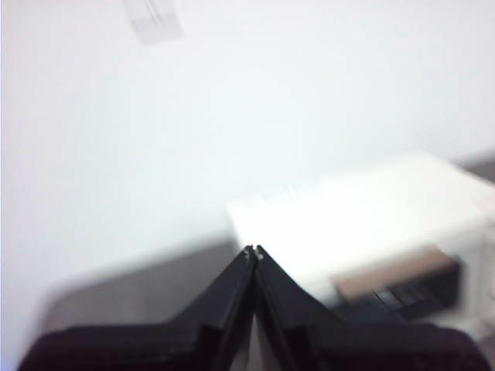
Give the lateral move that would center the gripper on the oven at [363, 232]. (in inches)
Answer: right by 5.5
find the forward offset of the oven at [363, 232] from the fingertips along the gripper's axis
(in inches) Just the number.
Answer: 11.4
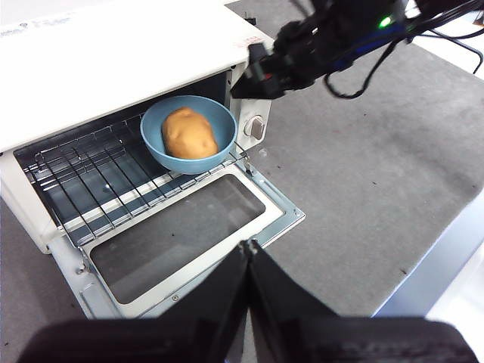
Give the lateral move that would center the gripper on the potato. (in inches)
Answer: left by 3.0
find the forward offset of the potato from the fingertips along the gripper's axis
(in inches) Just the number.
Answer: 13.0
